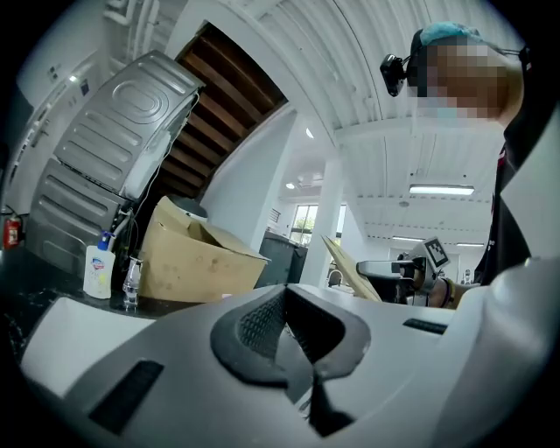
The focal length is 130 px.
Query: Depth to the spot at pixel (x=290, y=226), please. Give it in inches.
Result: 219.9in.
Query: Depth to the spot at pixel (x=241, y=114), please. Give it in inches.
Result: 50.1in.
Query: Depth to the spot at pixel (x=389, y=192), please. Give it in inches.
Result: 91.0in.
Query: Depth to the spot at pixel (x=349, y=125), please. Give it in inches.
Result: 55.4in.
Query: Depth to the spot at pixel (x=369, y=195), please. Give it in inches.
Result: 106.6in.
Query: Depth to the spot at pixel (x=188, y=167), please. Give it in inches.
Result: 62.5in.
